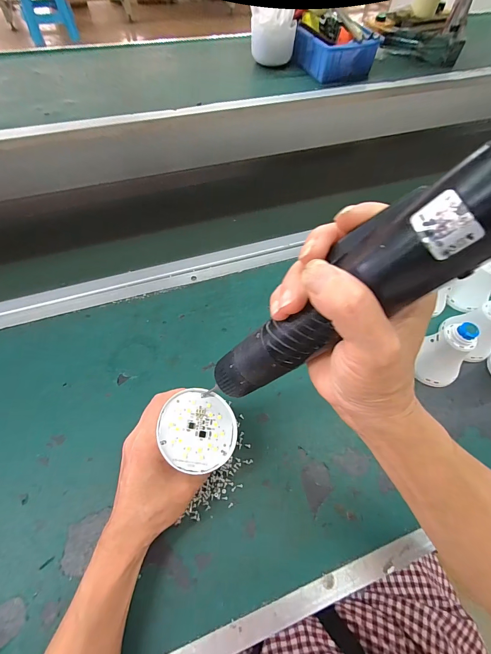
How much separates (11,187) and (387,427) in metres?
0.631

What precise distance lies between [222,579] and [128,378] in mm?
221

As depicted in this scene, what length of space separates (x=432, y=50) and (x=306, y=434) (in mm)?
1169

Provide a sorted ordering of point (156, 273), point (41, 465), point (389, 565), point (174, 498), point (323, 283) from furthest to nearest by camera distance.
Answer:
1. point (156, 273)
2. point (41, 465)
3. point (389, 565)
4. point (174, 498)
5. point (323, 283)

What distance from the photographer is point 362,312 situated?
0.127 m

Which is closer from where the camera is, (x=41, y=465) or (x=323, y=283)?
(x=323, y=283)

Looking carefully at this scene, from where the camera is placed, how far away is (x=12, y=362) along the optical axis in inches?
14.84

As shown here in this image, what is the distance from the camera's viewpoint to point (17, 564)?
27.7 cm

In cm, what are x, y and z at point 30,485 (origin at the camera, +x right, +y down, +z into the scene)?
(-21.0, 15.5, 30.8)

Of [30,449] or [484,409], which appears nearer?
[30,449]

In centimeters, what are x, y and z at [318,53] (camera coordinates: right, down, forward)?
(18.3, -69.1, 79.4)

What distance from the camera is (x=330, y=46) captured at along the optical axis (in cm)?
77.1

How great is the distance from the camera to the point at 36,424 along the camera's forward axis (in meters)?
0.341

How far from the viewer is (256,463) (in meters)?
0.329

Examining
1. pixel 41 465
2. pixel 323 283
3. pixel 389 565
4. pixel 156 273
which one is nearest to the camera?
pixel 323 283

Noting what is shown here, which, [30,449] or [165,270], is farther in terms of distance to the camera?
[165,270]

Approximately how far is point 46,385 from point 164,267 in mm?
211

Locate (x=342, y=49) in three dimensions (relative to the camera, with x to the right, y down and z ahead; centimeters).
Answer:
(24.3, -69.1, 78.5)

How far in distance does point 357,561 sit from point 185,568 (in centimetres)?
15.4

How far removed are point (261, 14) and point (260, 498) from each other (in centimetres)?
104.5

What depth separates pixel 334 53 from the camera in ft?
2.557

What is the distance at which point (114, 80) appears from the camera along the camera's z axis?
2.575ft

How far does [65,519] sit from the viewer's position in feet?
0.970
